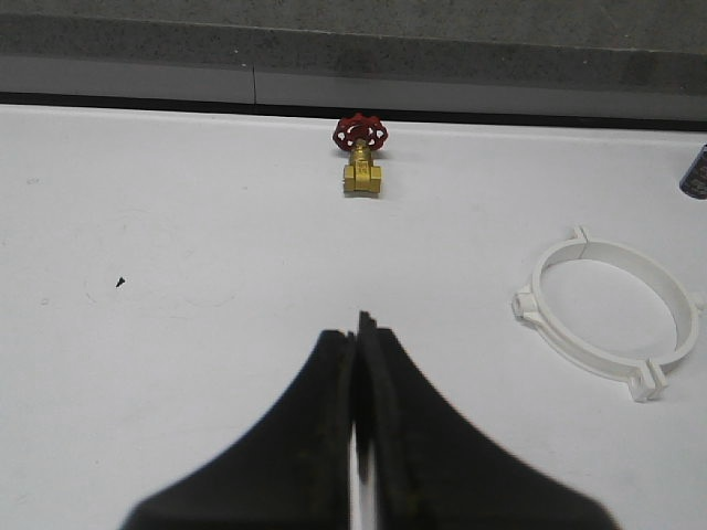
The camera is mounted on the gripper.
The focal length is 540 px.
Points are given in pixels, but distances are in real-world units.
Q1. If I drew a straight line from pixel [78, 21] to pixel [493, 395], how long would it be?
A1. Looks like 0.473 m.

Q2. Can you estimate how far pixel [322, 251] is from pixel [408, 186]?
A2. About 0.118 m, straight-line.

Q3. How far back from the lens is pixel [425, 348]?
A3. Roughly 0.390 m from the viewpoint.

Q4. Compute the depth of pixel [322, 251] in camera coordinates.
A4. 0.449 m, roughly.

